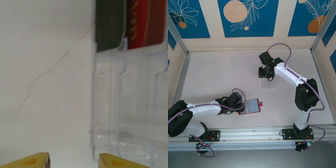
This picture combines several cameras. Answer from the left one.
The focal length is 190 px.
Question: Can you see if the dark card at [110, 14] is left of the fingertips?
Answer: no

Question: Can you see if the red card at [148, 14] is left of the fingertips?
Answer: no

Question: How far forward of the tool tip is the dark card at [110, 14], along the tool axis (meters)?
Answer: 0.114 meters

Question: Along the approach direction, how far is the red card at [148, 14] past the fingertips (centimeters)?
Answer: 7.9 centimeters

